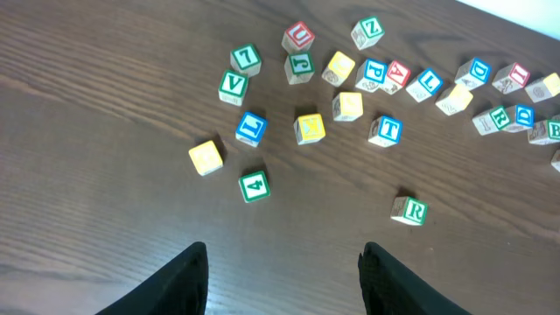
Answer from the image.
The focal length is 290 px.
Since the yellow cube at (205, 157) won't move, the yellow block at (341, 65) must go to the left in the image to meet it.
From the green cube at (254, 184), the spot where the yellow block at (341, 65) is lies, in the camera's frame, 0.11m right, 0.15m up and 0.04m forward.
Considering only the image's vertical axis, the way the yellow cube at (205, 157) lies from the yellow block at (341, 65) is down.
